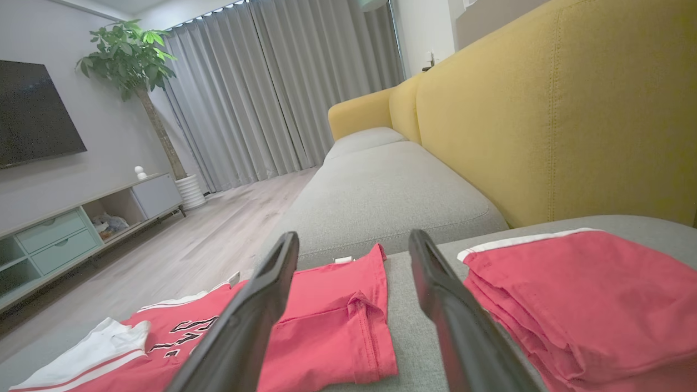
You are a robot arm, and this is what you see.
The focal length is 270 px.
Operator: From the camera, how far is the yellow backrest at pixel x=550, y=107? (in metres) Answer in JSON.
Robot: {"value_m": 0.44}
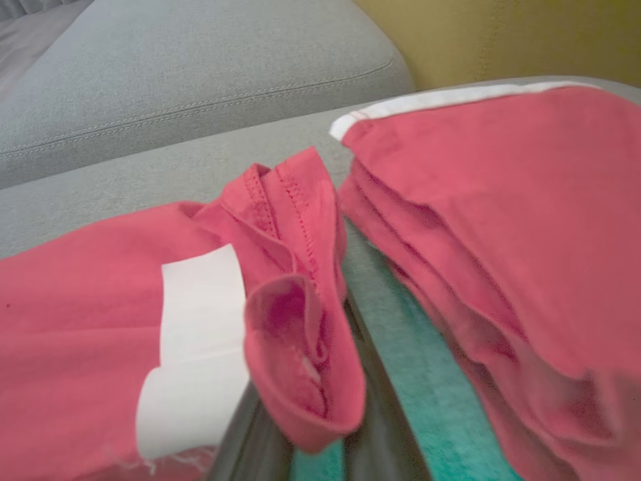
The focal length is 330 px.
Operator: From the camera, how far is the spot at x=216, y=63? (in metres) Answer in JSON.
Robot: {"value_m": 0.39}
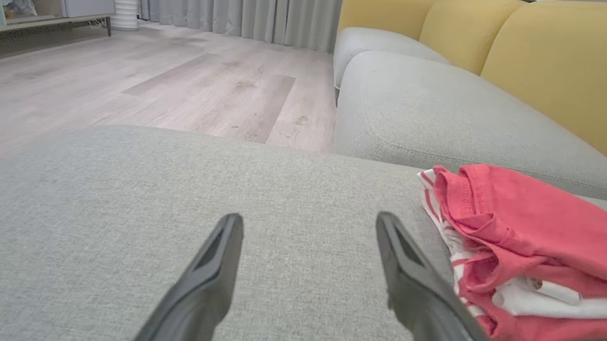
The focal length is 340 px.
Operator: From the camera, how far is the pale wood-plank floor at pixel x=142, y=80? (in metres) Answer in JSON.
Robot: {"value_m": 1.73}
